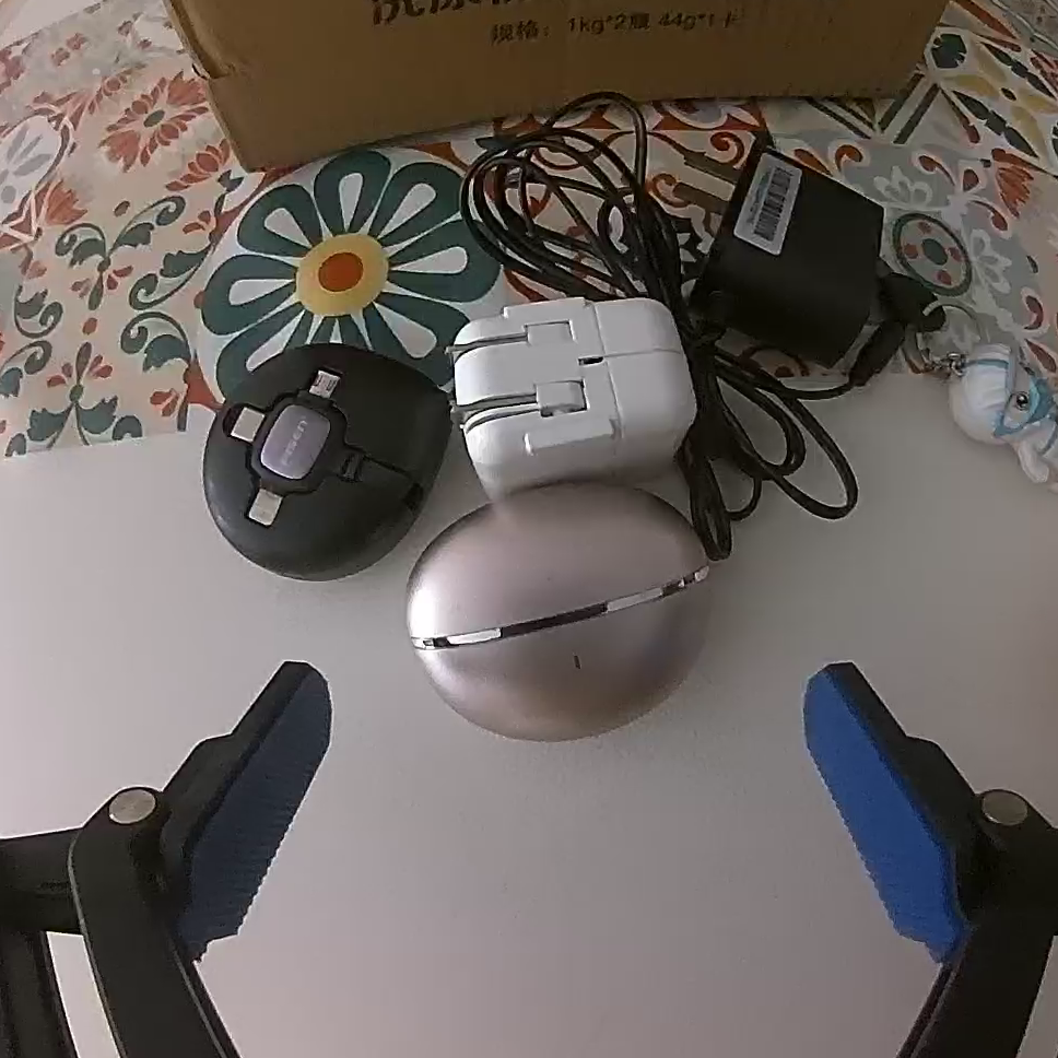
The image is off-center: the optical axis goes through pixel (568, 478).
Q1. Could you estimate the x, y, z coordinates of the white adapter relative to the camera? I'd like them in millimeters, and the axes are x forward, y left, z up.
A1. 120, -1, 18

